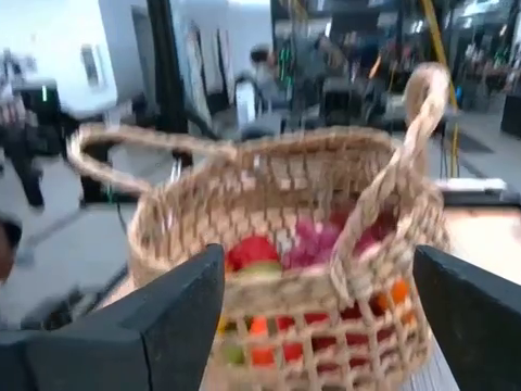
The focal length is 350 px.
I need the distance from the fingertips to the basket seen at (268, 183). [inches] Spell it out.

Fifteen inches

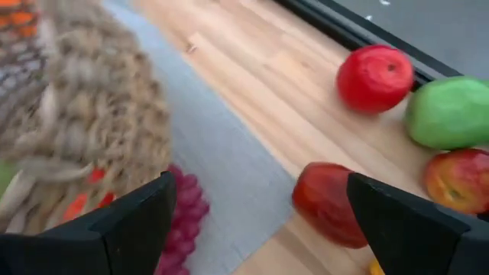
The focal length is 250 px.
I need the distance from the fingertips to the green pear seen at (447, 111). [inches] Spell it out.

Ten inches

